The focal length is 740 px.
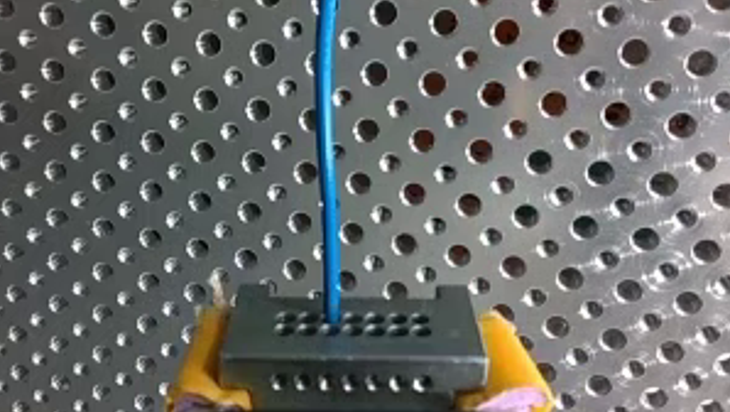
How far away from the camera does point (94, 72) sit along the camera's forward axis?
0.272 meters

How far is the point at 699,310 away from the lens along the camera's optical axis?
0.262 metres

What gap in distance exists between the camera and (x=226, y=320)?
0.422 ft

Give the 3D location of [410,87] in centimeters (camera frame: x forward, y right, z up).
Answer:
(25.3, 1.5, 4.0)

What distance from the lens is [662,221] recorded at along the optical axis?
25.3 centimetres

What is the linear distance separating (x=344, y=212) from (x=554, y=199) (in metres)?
0.075

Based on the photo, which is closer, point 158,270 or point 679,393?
point 679,393

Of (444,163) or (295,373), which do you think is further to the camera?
(444,163)

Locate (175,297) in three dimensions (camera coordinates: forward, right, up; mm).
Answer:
(299, -78, -38)

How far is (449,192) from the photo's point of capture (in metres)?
0.263

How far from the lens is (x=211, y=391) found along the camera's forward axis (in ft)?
0.371

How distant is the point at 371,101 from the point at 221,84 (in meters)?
0.055

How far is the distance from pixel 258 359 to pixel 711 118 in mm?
186

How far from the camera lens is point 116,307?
1.005 ft

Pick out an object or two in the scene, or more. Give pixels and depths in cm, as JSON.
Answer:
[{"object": "grey rectangular connector", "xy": [356, 334], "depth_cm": 11.8}]

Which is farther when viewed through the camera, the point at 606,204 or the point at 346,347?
the point at 606,204

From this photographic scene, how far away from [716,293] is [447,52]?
0.125 meters

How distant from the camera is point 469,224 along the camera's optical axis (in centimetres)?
26.6
